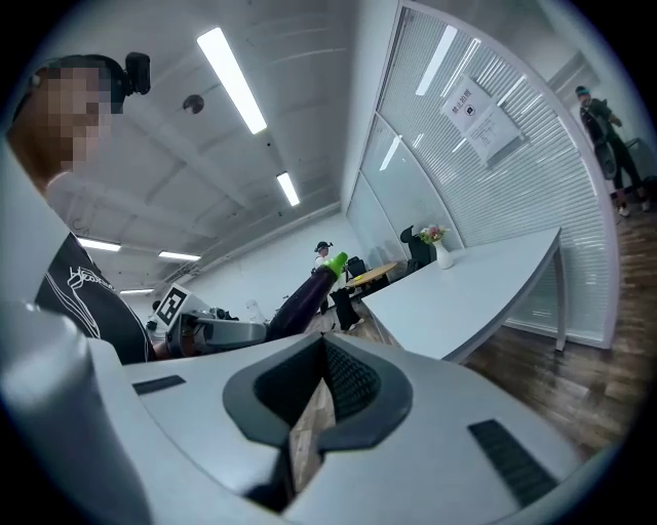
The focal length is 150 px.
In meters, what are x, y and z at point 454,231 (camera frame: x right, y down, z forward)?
(1.158, -0.263, 1.189)

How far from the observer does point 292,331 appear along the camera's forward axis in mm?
154

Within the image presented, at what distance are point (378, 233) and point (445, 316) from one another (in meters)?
2.66

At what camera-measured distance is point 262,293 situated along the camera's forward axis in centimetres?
481.2

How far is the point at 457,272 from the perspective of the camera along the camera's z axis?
2.525ft

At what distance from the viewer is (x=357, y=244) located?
488.5 cm

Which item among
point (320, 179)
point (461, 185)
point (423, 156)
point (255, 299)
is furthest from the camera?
point (255, 299)

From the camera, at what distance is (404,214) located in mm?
1876

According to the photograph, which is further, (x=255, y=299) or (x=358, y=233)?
(x=255, y=299)

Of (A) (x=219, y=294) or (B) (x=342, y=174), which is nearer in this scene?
(B) (x=342, y=174)

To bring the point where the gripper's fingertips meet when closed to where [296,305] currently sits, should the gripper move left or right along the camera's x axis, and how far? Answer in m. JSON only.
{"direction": "left", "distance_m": 0.028}

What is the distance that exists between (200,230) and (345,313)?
4.66 metres

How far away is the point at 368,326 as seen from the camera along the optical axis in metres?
2.58

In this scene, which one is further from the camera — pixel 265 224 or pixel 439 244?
pixel 265 224

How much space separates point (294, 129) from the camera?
243.8 centimetres

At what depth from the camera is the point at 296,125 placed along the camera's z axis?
235.9 centimetres

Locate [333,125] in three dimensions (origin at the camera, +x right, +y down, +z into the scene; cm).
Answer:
(8.7, -247.8, 233.6)

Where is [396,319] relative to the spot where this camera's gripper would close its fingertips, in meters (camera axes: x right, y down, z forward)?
(0.326, 0.227, 0.558)

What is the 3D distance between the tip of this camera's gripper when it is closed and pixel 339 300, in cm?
287.5

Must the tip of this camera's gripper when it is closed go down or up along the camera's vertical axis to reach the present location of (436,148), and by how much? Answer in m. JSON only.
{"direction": "up", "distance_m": 0.961}

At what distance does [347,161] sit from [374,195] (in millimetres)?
909

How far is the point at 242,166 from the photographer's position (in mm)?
2761

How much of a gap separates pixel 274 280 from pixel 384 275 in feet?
11.47

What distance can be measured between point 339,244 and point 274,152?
3.13 meters

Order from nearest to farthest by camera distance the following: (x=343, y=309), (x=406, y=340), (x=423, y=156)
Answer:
(x=406, y=340) < (x=423, y=156) < (x=343, y=309)

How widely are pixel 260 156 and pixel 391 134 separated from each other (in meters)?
2.65

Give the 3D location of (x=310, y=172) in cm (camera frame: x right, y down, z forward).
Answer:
(-48.2, -234.8, 385.1)
